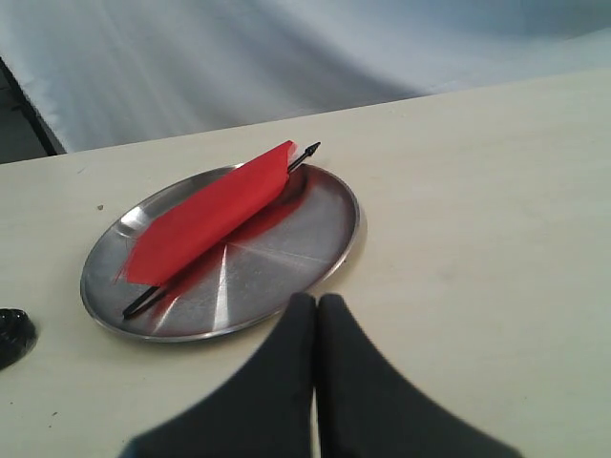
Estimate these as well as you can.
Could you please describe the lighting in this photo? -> Bright and fairly even
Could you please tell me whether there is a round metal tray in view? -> Yes, there is a round metal tray on the table.
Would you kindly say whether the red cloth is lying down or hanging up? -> Lying down
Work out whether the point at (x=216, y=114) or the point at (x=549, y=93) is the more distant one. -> The point at (x=216, y=114).
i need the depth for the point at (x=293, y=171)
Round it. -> 21 in.
